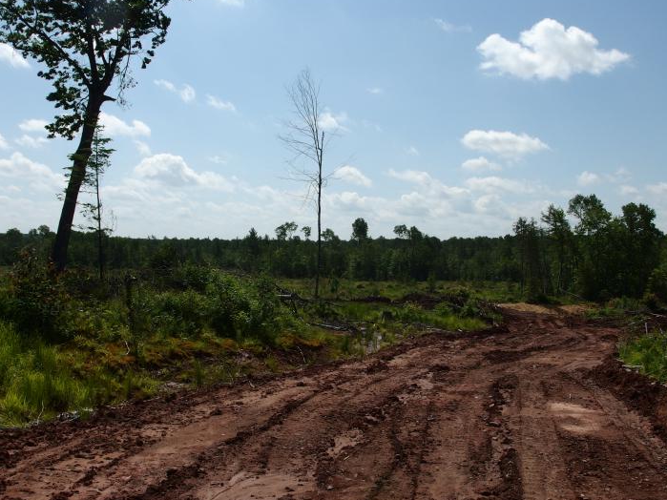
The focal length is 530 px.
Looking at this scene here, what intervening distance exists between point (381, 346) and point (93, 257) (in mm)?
36091

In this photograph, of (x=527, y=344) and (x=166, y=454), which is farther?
(x=527, y=344)

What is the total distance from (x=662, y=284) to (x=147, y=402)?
5076cm

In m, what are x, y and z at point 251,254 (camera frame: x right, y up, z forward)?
(-12.23, -0.65, 80.04)

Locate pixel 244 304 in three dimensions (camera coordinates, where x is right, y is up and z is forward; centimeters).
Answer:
(-233, -145, 1414)

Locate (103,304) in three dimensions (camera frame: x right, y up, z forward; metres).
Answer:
(-5.35, -1.28, 12.60)

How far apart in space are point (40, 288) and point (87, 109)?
9683 mm

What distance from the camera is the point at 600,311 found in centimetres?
3340

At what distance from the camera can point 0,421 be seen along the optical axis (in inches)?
284

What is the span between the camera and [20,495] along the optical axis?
482cm

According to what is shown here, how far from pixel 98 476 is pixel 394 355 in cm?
924

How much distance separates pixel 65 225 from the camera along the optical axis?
16.3 m

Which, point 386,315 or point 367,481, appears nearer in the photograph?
point 367,481

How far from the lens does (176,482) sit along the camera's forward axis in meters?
5.16

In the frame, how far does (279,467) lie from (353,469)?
0.78 m

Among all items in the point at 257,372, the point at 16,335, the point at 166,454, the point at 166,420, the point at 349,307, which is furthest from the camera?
the point at 349,307

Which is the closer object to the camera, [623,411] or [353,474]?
[353,474]

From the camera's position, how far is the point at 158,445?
6311mm

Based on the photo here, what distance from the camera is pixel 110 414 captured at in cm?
754

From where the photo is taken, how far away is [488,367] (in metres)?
12.4

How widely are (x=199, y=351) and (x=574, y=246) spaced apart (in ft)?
178

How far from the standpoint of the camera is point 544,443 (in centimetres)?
639

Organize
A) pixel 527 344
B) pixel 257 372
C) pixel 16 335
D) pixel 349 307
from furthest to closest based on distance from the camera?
pixel 349 307 > pixel 527 344 > pixel 257 372 > pixel 16 335
